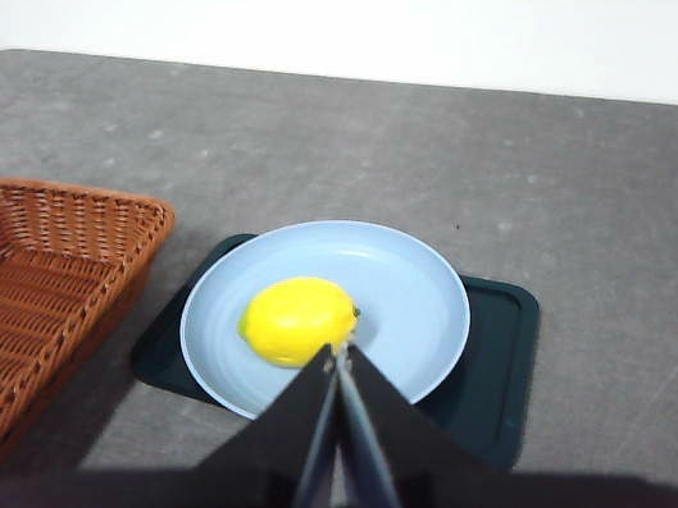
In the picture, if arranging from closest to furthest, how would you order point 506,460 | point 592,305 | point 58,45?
point 506,460 < point 592,305 < point 58,45

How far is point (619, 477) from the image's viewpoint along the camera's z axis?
0.192ft

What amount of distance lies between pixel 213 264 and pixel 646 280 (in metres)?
0.348

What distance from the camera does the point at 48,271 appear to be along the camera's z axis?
487mm

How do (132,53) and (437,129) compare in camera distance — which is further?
(132,53)

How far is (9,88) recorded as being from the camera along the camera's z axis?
2.634ft

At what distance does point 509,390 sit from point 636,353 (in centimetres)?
10.0

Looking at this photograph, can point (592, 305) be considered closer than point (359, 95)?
Yes

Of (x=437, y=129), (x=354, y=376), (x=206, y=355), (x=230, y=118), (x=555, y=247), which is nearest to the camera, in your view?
(x=354, y=376)

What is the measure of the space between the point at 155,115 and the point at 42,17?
332mm

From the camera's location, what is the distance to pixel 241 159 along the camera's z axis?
627 millimetres

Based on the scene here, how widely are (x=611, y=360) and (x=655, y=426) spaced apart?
2.08 inches

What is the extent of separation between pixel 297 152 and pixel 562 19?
0.338 m

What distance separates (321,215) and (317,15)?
340 millimetres

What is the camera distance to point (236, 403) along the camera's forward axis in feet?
1.152

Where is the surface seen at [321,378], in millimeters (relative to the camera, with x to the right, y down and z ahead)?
(-3, 23, 109)

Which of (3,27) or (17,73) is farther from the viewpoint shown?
(3,27)

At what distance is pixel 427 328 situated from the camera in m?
0.407

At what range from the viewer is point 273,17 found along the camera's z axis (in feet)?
2.507

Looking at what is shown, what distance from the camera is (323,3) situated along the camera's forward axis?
73.2 cm

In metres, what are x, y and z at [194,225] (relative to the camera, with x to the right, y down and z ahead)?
(-0.135, -0.026, 0.538)

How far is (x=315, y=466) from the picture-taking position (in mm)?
93

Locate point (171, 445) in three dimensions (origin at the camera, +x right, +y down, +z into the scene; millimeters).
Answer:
(-105, 120, 364)
